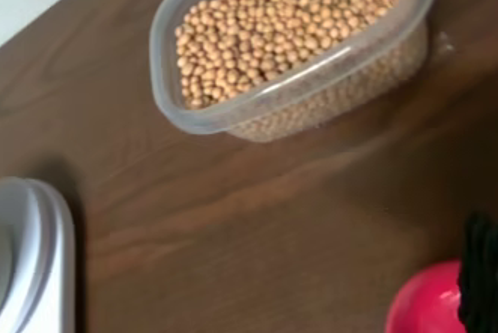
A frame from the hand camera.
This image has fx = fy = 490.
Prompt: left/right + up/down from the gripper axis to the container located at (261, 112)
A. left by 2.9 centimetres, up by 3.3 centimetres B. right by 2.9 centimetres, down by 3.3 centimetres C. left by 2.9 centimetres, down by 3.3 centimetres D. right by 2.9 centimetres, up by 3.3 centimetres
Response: B.

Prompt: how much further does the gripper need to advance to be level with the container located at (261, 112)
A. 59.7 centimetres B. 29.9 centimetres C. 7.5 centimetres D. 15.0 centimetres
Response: D.

